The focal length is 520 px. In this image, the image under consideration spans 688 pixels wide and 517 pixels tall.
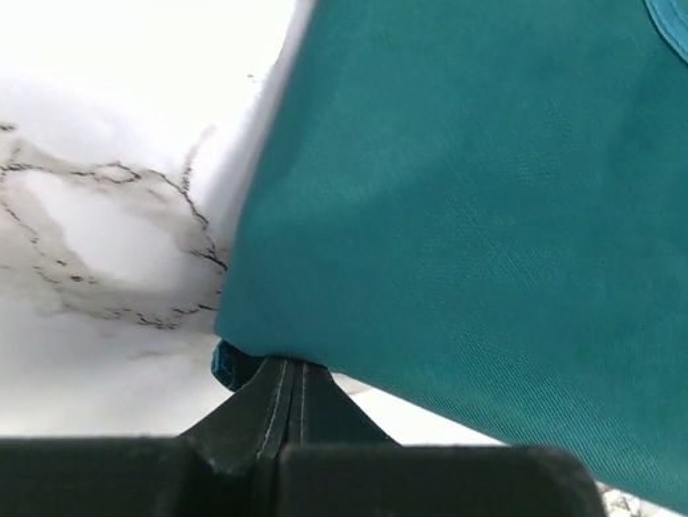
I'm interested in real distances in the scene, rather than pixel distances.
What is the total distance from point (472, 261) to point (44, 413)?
0.429 ft

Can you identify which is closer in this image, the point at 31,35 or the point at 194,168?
the point at 31,35

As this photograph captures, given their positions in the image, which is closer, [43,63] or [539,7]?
[43,63]

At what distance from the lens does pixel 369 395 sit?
0.20m

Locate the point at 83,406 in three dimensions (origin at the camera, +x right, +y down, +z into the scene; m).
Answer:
(-0.074, 0.042, 0.142)

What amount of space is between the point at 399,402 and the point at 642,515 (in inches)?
11.61

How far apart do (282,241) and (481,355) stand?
0.07 metres

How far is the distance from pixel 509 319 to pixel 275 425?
9.9 centimetres

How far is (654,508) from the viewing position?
1.262 ft

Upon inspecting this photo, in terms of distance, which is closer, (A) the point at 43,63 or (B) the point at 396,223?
(A) the point at 43,63

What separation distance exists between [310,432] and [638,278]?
0.15m

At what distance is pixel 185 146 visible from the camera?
13.2 centimetres

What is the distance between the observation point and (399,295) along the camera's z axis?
15.1 centimetres

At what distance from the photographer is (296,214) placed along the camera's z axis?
144 mm

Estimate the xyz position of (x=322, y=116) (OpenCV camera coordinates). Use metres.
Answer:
(-0.006, -0.039, 0.144)

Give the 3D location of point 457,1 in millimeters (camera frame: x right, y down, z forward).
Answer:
(32, -74, 154)

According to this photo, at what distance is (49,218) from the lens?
122 millimetres

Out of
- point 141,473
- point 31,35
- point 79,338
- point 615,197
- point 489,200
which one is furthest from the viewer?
point 615,197

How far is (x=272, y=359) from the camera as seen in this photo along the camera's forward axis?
123mm

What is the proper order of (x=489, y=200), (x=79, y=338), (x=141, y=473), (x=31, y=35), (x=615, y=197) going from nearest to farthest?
1. (x=141, y=473)
2. (x=31, y=35)
3. (x=79, y=338)
4. (x=489, y=200)
5. (x=615, y=197)

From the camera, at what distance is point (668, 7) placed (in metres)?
0.19

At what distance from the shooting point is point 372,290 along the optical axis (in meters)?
0.15

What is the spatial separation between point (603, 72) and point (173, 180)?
150mm
